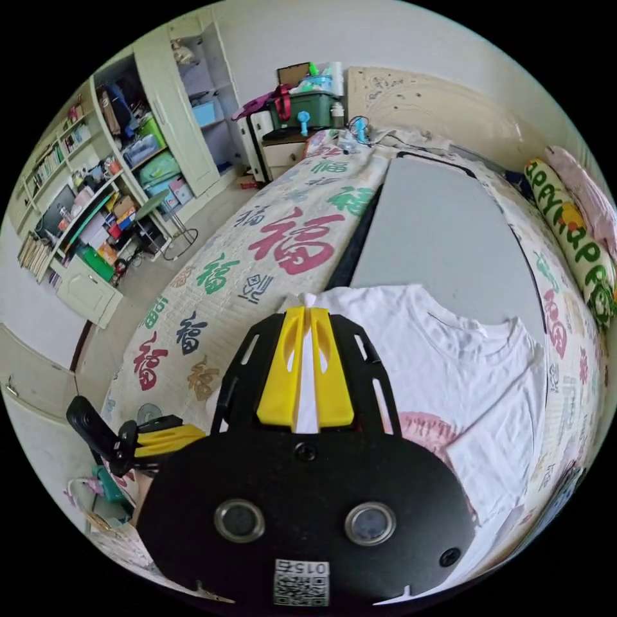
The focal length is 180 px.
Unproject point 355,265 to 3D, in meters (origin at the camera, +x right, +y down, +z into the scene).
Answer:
(0.144, -0.156, 0.546)

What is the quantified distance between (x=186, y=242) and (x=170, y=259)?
13.86 inches

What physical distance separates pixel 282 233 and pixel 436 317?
63.0 cm

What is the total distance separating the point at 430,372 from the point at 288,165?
259.7 cm

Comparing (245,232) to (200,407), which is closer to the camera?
(200,407)

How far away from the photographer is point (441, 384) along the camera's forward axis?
1.109 feet

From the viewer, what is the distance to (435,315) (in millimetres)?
415

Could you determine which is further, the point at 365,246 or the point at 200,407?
the point at 365,246

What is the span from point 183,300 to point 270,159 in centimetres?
236.0

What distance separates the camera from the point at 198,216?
2602 millimetres

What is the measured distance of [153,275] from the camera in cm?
209.5

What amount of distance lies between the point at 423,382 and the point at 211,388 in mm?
536

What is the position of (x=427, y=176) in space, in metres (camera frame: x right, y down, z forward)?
(0.761, -0.895, 0.823)

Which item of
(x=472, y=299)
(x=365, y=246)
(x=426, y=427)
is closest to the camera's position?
(x=426, y=427)

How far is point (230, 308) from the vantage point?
55.7 centimetres

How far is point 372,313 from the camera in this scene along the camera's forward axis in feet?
1.478

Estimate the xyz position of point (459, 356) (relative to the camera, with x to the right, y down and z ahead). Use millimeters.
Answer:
(371, 99, 354)

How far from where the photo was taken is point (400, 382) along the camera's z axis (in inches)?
14.28

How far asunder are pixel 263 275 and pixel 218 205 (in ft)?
9.985

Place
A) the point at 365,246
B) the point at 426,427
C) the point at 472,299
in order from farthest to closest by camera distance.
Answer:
1. the point at 365,246
2. the point at 472,299
3. the point at 426,427

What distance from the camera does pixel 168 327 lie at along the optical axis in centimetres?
57.0

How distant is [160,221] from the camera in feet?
7.001
